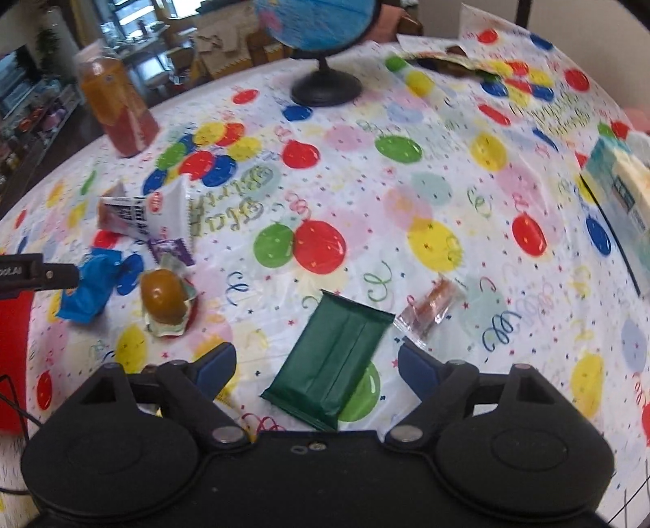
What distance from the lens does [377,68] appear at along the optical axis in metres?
0.361

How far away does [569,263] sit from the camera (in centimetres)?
19.8

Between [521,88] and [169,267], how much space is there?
512mm

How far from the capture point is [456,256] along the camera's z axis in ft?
0.710

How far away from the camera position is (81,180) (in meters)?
0.352

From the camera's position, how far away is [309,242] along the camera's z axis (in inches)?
9.35

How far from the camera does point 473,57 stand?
0.366 meters

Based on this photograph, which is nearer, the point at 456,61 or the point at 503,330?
the point at 503,330

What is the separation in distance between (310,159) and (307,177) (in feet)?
0.084

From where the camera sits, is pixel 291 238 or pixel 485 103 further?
pixel 485 103

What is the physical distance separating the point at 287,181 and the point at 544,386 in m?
0.258

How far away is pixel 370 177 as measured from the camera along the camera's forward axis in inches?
10.38

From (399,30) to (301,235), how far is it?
2.159ft

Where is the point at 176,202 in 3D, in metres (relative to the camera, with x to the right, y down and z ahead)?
(-0.123, -0.064, 0.235)

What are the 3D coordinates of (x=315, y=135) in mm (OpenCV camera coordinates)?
(-3, -153, 304)

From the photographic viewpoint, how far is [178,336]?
213mm

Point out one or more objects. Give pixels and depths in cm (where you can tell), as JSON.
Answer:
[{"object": "tissue pack", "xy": [622, 195]}, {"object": "small clear-wrapped sweet", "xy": [430, 308]}, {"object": "dark green bar packet", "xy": [331, 357], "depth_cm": 18.6}]

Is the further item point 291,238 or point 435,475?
point 291,238
